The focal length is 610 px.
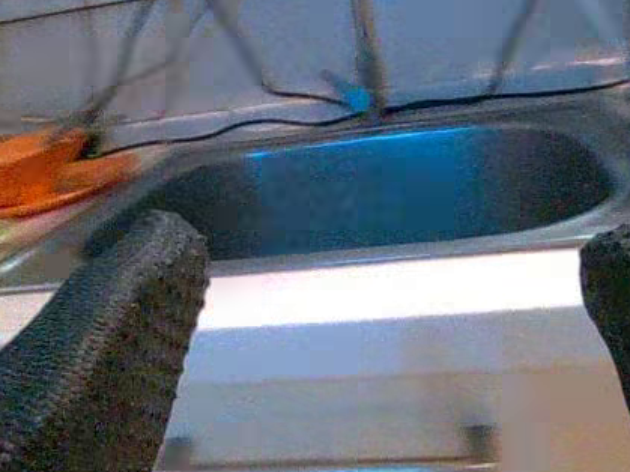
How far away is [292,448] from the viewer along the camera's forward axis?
13.59 inches

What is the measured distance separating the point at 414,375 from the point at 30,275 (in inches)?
11.72

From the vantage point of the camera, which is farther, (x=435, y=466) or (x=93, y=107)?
(x=93, y=107)

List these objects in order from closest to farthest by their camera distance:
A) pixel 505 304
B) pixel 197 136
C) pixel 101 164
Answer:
pixel 505 304 < pixel 101 164 < pixel 197 136

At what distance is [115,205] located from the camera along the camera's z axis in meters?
0.617

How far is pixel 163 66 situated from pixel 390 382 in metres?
0.620

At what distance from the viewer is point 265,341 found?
31.3cm

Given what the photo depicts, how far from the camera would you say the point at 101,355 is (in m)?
0.068

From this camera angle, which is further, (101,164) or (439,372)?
(101,164)

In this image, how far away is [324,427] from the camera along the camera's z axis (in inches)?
13.15

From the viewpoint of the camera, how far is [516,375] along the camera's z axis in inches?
11.54

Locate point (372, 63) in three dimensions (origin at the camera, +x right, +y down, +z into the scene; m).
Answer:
(0.069, -0.208, 0.718)

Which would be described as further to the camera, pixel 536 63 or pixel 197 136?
pixel 197 136

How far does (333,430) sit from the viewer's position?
33.4cm

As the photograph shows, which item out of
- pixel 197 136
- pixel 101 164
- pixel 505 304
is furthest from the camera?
pixel 197 136

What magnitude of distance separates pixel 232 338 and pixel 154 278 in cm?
24.1

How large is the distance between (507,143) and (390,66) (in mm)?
200

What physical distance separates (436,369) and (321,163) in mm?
441

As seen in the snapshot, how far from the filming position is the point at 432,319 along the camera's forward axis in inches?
11.40

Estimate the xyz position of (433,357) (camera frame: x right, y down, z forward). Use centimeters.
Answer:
(5.8, 5.9, 29.7)

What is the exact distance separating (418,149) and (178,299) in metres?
0.611

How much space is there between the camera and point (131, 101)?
2.735 ft

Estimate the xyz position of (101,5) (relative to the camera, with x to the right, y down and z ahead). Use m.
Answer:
(-0.275, -0.299, 0.785)
